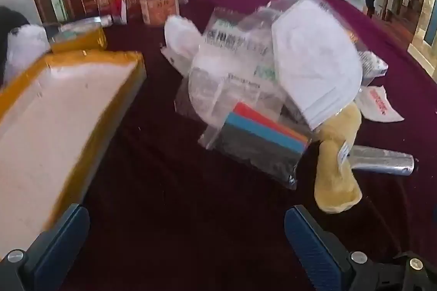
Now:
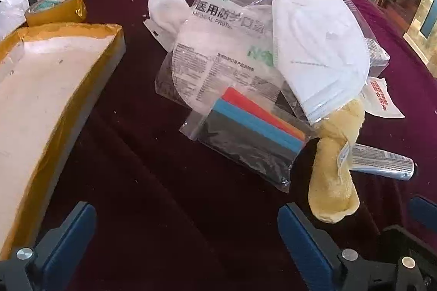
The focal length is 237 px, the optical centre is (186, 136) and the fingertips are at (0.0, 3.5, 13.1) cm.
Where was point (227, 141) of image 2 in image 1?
[238, 148]
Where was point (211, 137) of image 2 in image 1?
[225, 146]
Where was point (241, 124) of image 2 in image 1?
[251, 133]
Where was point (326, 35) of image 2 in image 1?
[320, 50]
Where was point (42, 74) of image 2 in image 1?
[69, 96]
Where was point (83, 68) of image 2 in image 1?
[108, 91]
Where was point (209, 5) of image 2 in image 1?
[218, 32]
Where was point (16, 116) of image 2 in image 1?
[47, 132]
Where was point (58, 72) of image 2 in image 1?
[85, 95]
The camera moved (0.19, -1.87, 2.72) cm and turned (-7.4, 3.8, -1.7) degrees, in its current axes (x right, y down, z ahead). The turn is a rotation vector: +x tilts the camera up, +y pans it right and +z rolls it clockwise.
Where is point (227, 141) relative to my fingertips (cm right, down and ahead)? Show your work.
Same point in image 1: (238, 148)
Lens distortion: small
Without the rotation = (238, 148) rotated by (7.4, -3.8, 1.7) degrees = (222, 119)
Disparity in y = 119 - 141 = -22 px
Pixels from centre = 119 - 136 = -17 px
Depth = (focal length * move down - pixels from centre * move ahead) / disparity = (237 * (-1.87) - (-17) * 2.72) / (-22) = (-443.19 - (-46.24)) / (-22) = -396.95 / (-22) = 18.0 cm
Right of the camera = (x - centre x) * depth / focal length = (227 - 186) * 18.0 / 237 = 3.1 cm
Down from the camera = (y - centre y) * depth / focal length = (141 - 136) * 18.0 / 237 = 0.4 cm
From the fingertips = (right, down, depth) - fingertips = (3.1, 0.4, 18.0) - (0.0, 3.5, 13.1) = (3.1, -3.1, 4.9) cm
Between the fingers? no
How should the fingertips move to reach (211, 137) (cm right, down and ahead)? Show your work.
Same point in image 1: (225, 146)
Lens distortion: small
Without the rotation = (225, 146) rotated by (7.4, -3.8, 1.7) degrees = (209, 116)
Disparity in y = 116 - 137 = -21 px
Pixels from centre = 116 - 136 = -20 px
Depth = (focal length * move down - pixels from centre * move ahead) / disparity = (237 * (-1.87) - (-20) * 2.72) / (-21) = (-443.19 - (-54.4)) / (-21) = -388.79 / (-21) = 18.5 cm
Right of the camera = (x - centre x) * depth / focal length = (211 - 186) * 18.5 / 237 = 2.0 cm
Down from the camera = (y - centre y) * depth / focal length = (137 - 136) * 18.5 / 237 = 0.1 cm
From the fingertips = (right, down, depth) - fingertips = (2.0, 0.1, 18.5) - (0.0, 3.5, 13.1) = (2.0, -3.4, 5.4) cm
Between the fingers? no
